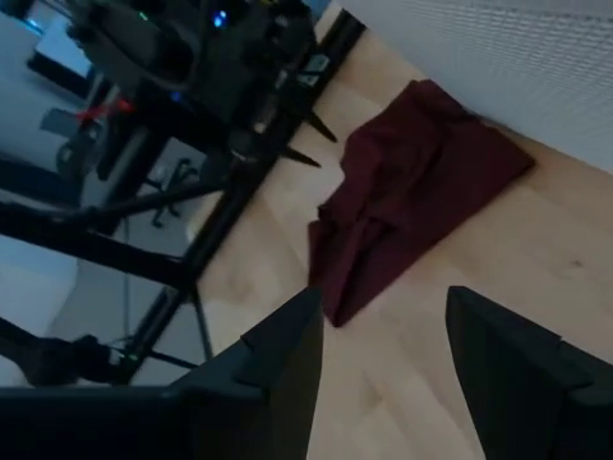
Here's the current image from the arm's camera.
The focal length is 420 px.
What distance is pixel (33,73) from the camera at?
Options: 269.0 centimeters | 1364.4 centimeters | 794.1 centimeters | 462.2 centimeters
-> 462.2 centimeters
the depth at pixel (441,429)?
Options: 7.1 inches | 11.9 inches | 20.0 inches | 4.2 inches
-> 11.9 inches
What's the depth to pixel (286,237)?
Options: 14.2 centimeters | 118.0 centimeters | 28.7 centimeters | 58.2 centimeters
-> 58.2 centimeters
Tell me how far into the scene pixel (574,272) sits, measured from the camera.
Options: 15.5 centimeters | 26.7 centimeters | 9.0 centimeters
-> 26.7 centimeters
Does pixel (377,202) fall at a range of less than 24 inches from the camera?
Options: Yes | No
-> Yes
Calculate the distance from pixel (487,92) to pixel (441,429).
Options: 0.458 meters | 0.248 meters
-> 0.248 meters
